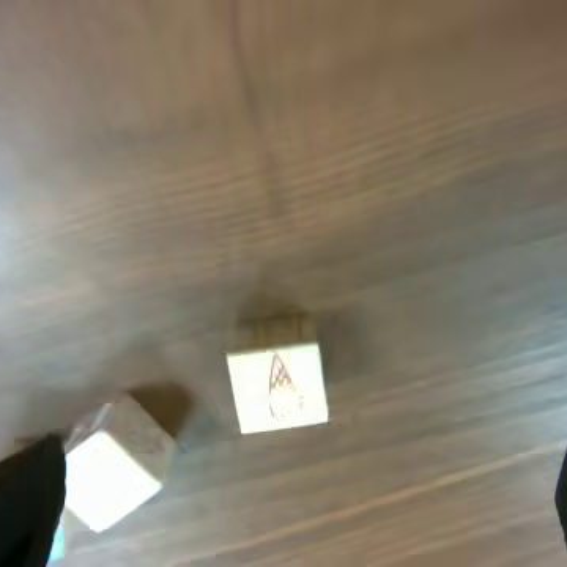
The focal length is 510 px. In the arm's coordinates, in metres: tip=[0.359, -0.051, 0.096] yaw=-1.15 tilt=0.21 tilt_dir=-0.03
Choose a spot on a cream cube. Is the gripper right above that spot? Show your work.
Cream cube: pixel (117, 457)
Where the gripper would land: (289, 324)
Error right in the image ≈ -0.060 m
Error up in the image ≈ -0.042 m
Image right, in the arm's axes = (cos(yaw), sin(yaw)) = (cos(-1.15), sin(-1.15)) = (0.408, -0.913)
Image up, in the arm's axes = (-sin(yaw), cos(yaw)) = (0.913, 0.408)
Move = error right × image right + error up × image up = -0.060 × (0.408, -0.913) + (-0.042) × (0.913, 0.408) = (-0.063, 0.038) m
Goal = tip + move = (0.359, -0.051) + (-0.063, 0.038) = (0.296, -0.013) m
Distance to move = √((-0.063)² + 0.038²) = 0.074 m
Lined up (within 0.02 m)? 0.074 ≥ 0.02, so no
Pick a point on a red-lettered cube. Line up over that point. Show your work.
Red-lettered cube: pixel (279, 388)
Where the gripper would land: (289, 324)
Error right in the image ≈ -0.005 m
Error up in the image ≈ -0.019 m
Image right, in the arm's axes = (cos(yaw), sin(yaw)) = (cos(-1.15), sin(-1.15)) = (0.408, -0.913)
Image up, in the arm's axes = (-sin(yaw), cos(yaw)) = (0.913, 0.408)
Move = error right × image right + error up × image up = -0.005 × (0.408, -0.913) + (-0.019) × (0.913, 0.408) = (-0.019, -0.003) m
Goal = tip + move = (0.359, -0.051) + (-0.019, -0.003) = (0.340, -0.054) m
Distance to move = √((-0.019)² + (-0.003)²) = 0.019 m
Lined up already (within 0.02 m)? 0.019 < 0.02, so yes
